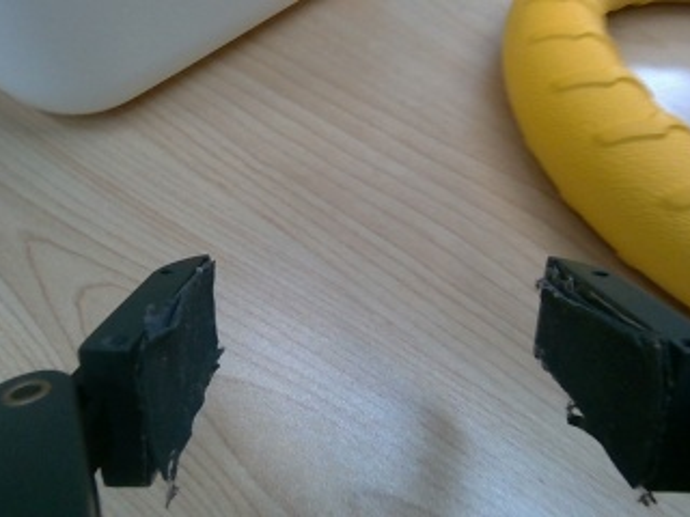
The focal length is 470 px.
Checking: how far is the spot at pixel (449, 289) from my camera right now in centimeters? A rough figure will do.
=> 15
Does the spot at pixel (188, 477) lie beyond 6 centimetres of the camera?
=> Yes.
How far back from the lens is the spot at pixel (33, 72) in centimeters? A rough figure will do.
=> 15
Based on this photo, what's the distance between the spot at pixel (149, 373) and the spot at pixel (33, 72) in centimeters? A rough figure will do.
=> 14
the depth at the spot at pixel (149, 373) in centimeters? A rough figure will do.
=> 7
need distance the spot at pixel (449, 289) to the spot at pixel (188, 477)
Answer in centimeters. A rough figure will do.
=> 9
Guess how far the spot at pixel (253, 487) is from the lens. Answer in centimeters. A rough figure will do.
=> 12
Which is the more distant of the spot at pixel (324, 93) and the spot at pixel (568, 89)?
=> spot at pixel (324, 93)
